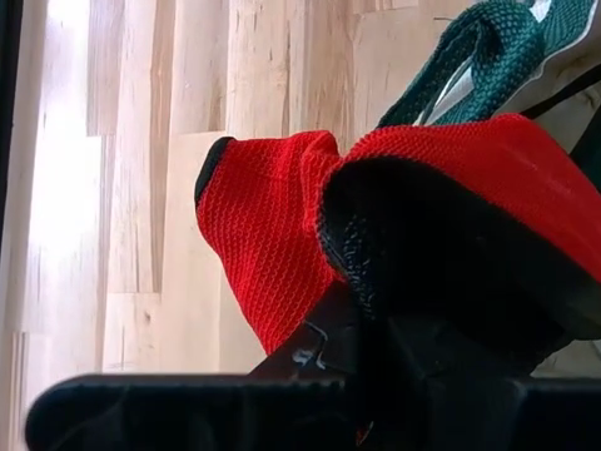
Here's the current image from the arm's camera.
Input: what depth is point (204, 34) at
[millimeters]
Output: 321 millimeters.
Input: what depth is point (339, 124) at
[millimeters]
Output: 278 millimeters.
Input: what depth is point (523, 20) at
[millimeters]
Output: 102 millimeters.
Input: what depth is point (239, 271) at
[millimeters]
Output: 118 millimeters.
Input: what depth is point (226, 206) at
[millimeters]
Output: 122 millimeters.
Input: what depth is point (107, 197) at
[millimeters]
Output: 322 millimeters.
